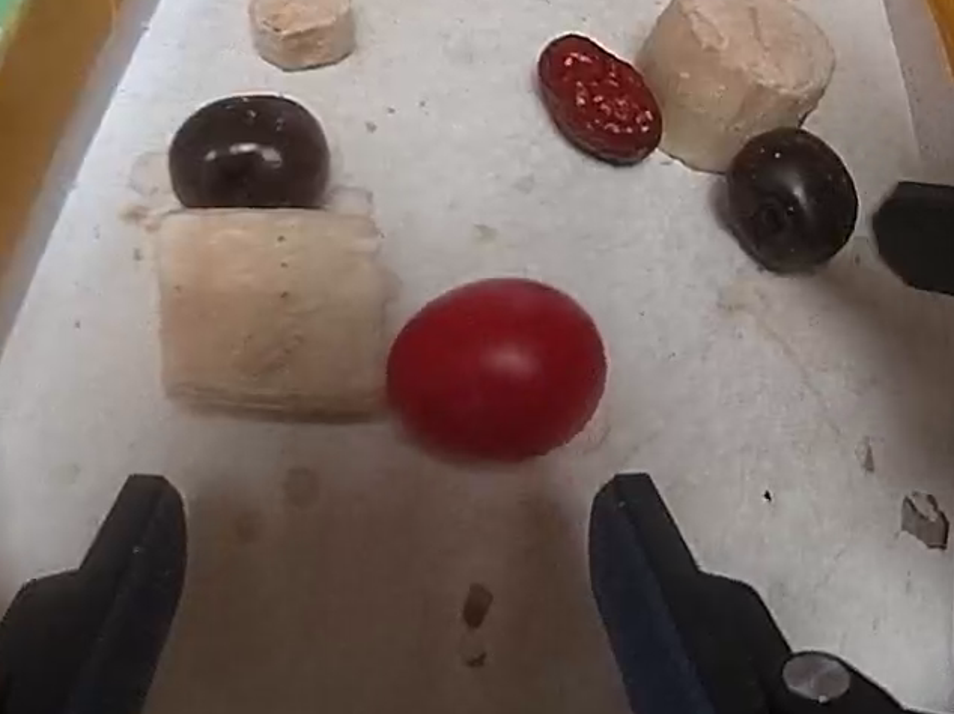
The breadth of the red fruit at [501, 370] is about 3.3 cm.
